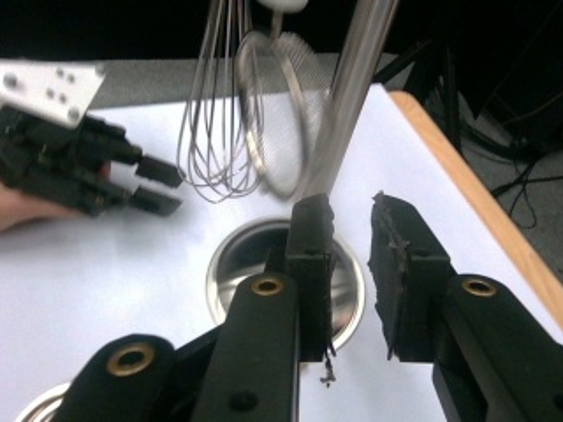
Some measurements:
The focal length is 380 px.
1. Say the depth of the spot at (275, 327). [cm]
5.9 cm
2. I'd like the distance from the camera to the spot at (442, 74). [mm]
1431 mm
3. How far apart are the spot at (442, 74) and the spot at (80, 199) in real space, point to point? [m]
1.469 m
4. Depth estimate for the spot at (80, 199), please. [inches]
11.6 in
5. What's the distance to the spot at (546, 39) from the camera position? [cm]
125.3 cm
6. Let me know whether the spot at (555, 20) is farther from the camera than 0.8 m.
yes
